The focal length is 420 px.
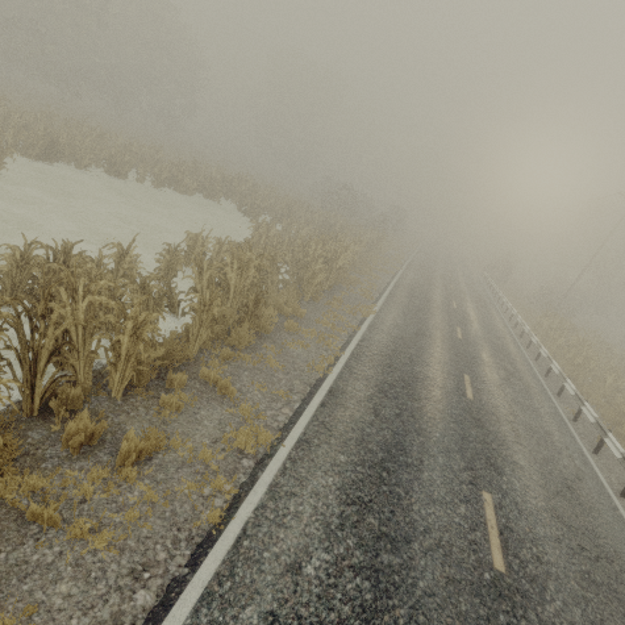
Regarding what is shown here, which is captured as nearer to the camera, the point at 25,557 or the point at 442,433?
the point at 25,557

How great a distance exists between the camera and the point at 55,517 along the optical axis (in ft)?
16.2

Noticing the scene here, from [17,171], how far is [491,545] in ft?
69.9

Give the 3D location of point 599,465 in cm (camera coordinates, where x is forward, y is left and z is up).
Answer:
(1136, -806, -426)

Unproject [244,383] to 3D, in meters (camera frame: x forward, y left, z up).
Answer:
(8.81, 1.33, -1.40)

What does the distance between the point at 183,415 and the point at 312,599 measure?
11.5 feet

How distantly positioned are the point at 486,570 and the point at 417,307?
14.1 meters

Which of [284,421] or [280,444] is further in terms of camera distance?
[284,421]

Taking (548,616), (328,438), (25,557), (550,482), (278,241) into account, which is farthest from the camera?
(278,241)

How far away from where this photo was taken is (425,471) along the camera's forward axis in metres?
7.77

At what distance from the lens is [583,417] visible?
48.0 ft

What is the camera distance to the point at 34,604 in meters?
4.32

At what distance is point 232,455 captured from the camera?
685 centimetres

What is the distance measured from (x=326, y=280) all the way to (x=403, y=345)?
4.71 meters

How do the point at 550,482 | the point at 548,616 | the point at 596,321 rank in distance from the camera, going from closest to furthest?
the point at 548,616
the point at 550,482
the point at 596,321

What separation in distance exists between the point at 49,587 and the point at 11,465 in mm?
1388

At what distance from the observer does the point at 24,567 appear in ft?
15.0

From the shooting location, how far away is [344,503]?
6.43 meters

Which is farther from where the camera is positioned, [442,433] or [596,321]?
[596,321]
